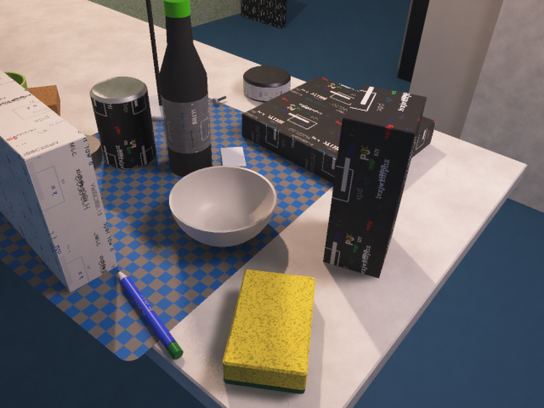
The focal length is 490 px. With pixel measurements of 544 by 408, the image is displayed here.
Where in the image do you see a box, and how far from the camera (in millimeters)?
(371, 177), 472 millimeters

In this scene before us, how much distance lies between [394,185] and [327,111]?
0.318 metres

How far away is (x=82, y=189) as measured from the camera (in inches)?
18.38

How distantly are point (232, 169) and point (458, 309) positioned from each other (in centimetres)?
120.1

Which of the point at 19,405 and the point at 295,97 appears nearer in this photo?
the point at 295,97

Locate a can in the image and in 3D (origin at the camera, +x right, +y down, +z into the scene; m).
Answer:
(124, 121), at (-0.193, -0.107, 0.642)

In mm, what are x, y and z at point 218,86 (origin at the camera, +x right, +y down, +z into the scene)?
(-100, -217, 905)

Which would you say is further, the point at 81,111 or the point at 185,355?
the point at 81,111

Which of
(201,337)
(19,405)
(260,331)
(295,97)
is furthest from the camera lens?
(19,405)

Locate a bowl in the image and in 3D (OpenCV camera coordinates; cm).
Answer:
(223, 205), at (-6.2, 0.2, 62.7)

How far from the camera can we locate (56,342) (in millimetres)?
1424

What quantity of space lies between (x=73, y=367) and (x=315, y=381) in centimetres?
112.7

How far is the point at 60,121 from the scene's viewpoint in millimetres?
462

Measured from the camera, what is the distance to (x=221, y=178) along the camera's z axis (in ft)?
2.049

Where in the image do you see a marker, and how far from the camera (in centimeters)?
[150, 317], 48.3 centimeters

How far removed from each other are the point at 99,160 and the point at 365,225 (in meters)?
0.407

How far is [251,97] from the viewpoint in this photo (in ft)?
2.827

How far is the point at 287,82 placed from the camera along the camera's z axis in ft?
2.809

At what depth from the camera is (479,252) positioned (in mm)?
1764

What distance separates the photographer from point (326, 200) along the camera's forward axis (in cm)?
65.3

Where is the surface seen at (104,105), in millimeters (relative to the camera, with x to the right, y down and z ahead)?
(-214, -125, 627)
